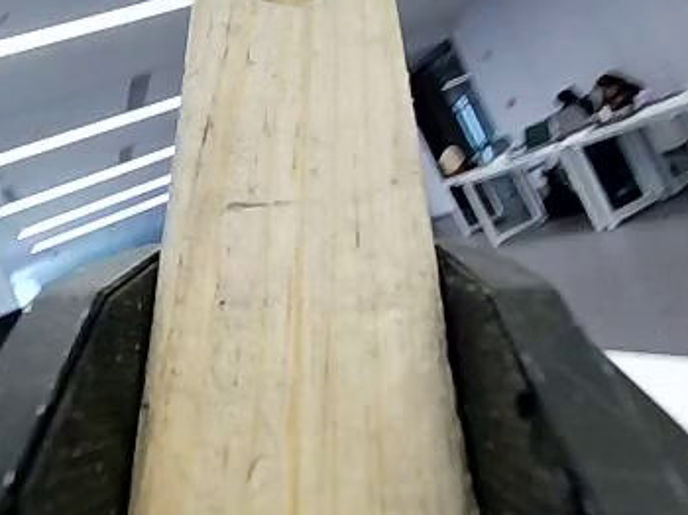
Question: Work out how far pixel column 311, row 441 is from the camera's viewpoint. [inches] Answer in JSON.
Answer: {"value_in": 2.7}

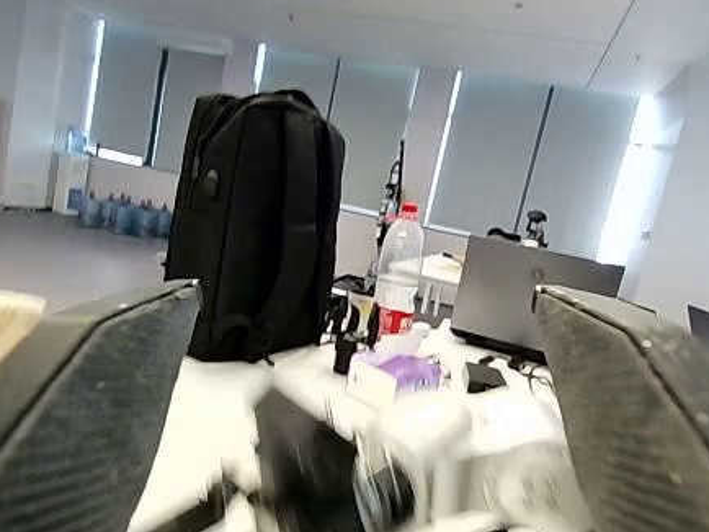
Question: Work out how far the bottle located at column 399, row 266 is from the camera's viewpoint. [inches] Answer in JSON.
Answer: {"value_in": 35.1}

